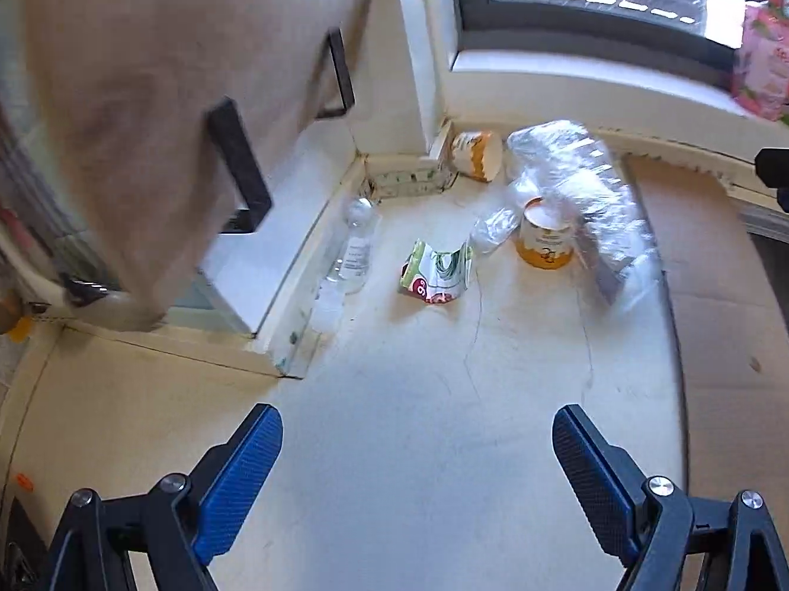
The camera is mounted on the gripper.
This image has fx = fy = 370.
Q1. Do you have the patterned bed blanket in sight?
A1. nope

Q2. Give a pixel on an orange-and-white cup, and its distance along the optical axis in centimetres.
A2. (545, 241), 30 cm

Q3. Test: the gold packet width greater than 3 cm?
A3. I can't find the gold packet in this picture.

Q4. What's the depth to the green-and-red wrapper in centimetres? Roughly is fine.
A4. Depth: 33 cm.

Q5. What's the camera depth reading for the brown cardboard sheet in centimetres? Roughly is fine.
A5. It's roughly 26 cm from the lens.

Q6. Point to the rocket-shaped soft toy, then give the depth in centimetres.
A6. I can't tell, because I don't see any rocket-shaped soft toy.

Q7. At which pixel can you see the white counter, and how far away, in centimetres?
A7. (415, 442), 25 cm

